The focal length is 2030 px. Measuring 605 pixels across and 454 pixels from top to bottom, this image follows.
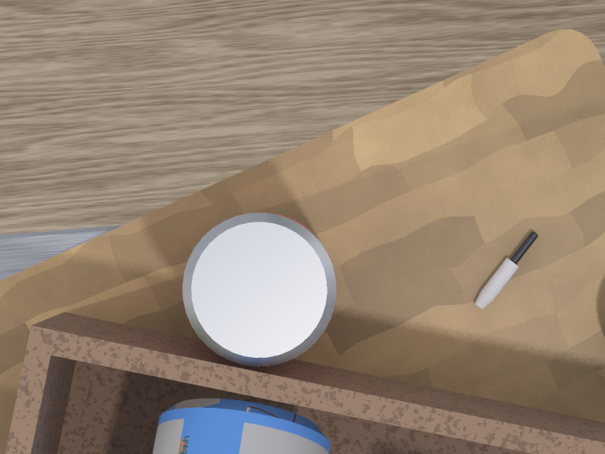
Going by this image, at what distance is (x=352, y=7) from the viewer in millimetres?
1660

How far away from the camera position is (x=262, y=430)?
86.6cm

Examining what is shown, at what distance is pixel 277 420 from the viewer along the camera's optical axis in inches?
34.23

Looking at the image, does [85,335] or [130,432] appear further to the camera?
[130,432]

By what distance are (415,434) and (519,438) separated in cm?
12.4

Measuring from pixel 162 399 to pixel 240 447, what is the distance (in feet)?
0.422

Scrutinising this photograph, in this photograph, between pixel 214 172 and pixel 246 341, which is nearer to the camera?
pixel 246 341

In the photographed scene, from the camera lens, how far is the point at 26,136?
166.1 cm

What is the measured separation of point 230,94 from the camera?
166.0cm

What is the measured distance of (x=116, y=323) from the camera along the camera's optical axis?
982 mm

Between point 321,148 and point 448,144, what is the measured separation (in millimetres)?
62

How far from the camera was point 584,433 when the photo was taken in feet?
2.923

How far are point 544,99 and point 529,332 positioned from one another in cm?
11.4

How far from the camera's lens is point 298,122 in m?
1.661

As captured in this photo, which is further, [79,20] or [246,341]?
[79,20]

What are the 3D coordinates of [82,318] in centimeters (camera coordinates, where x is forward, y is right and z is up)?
(96.5, -10.5, -4.4)

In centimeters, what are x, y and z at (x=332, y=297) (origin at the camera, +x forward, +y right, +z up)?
(86.7, 1.3, -3.0)

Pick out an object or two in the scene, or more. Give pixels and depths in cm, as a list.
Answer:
- can (259, 289): 86.4 cm
